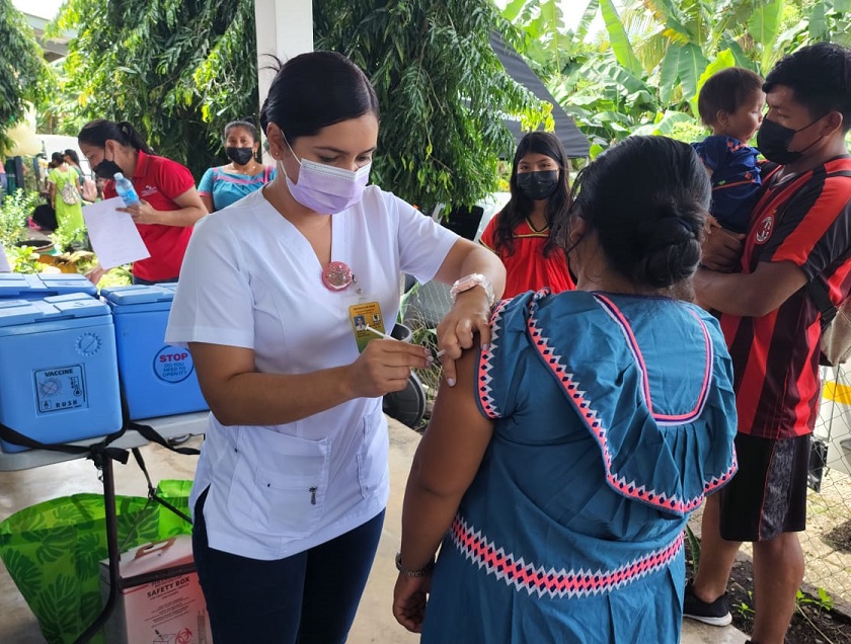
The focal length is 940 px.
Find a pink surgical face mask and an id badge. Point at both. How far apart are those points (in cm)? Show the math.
Pink surgical face mask: at (326, 185), depth ≈ 156.7 cm
Id badge: at (364, 321), depth ≈ 157.4 cm
Gap across the image ≈ 23.6 cm
Depth gap = 157.4 - 156.7 = 0.7 cm
Distance = √(gap across the image² + depth gap²) = √(23.6² + 0.7²) = 23.6 cm
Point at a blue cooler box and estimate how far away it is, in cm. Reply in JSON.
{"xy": [151, 354], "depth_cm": 200.0}
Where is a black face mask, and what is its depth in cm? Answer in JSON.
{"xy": [780, 142], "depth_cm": 209.0}
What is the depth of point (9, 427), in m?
1.824
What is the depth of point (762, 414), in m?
2.100
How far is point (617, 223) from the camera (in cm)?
135.2
